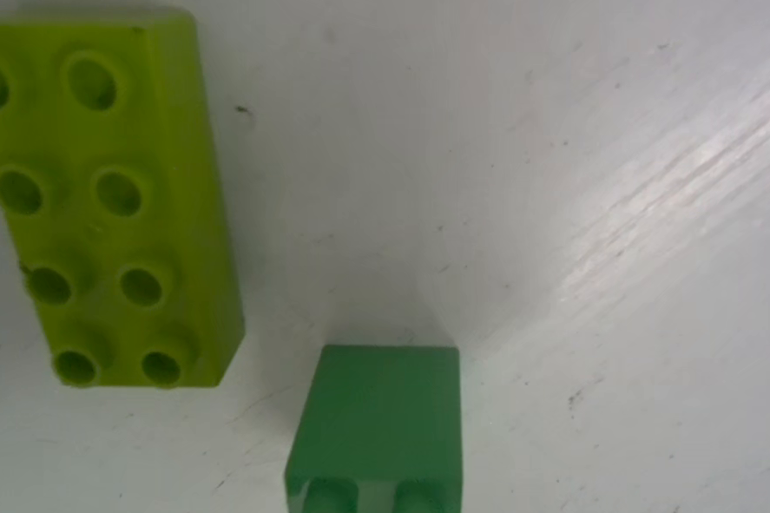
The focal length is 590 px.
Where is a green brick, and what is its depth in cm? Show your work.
Position in the image: (81, 94)
Edges: (67, 20), (127, 384)
Apparent span = √((127 - 67)² + (384 - 20)²) = 369 px
True span ≈ 6.1 cm
Distance from the camera = focal length · true span / apparent span = 590 · 6.1 / 369 = 9.8 cm
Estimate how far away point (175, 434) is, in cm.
14.7
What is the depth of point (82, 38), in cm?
8.7
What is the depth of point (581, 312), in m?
0.131
